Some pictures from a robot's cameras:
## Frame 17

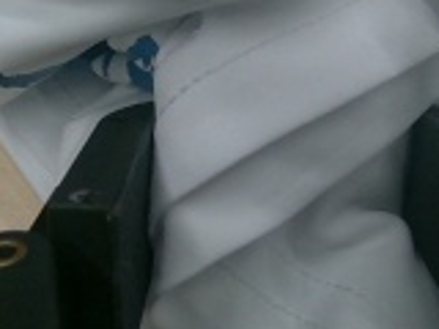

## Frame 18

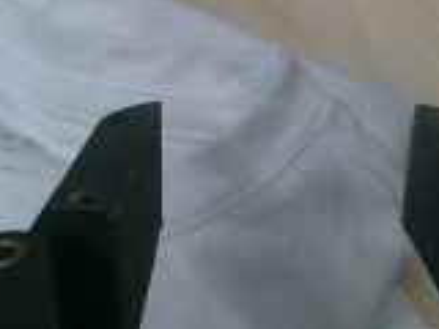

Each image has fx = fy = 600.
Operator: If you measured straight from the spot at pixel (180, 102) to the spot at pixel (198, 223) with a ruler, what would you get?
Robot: ~1.2 inches
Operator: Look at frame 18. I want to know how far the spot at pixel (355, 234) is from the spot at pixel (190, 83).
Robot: ~2.0 inches
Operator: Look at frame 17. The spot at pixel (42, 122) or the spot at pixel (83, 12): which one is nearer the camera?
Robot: The spot at pixel (83, 12)
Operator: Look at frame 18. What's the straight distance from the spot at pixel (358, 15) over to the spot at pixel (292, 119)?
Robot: ~1.9 inches
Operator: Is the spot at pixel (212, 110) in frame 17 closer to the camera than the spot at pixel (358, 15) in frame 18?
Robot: Yes
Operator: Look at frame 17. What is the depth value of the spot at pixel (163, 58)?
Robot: ~3.1 inches
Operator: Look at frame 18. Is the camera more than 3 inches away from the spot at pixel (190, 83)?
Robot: Yes
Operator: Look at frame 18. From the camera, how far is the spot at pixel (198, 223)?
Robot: ~4.9 inches
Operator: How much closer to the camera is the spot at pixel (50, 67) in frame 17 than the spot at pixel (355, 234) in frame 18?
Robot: 1.7 inches
